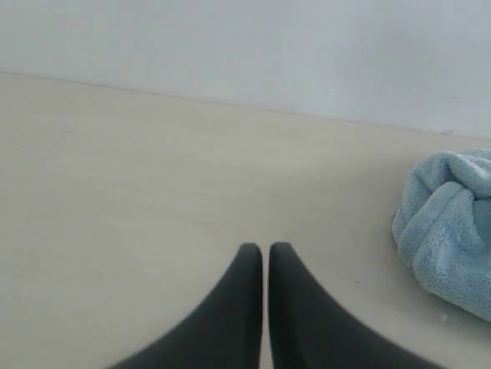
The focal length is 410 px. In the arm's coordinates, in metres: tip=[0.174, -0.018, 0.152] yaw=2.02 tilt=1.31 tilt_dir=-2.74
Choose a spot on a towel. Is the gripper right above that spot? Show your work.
Towel: pixel (472, 235)
Where the gripper would land: below the picture
Offset right in the picture: about 0.192 m
Offset up in the picture: about 0.175 m
Picture right, in the arm's axes = (cos(yaw), sin(yaw)) = (cos(2.02), sin(2.02)) = (-0.434, 0.901)
Picture up, in the arm's axes = (-sin(yaw), cos(yaw)) = (-0.901, -0.434)
Move = offset right * picture right + offset up * picture up = 0.192 * (-0.434, 0.901) + 0.175 * (-0.901, -0.434) = (-0.241, 0.097) m
Goal = tip + move = (0.174, -0.018) + (-0.241, 0.097) = (-0.067, 0.079) m
Length of the move = sqrt((-0.241)^2 + 0.097^2) = 0.260 m
Lined up (within 0.02 m)? 0.260 >= 0.02, so no
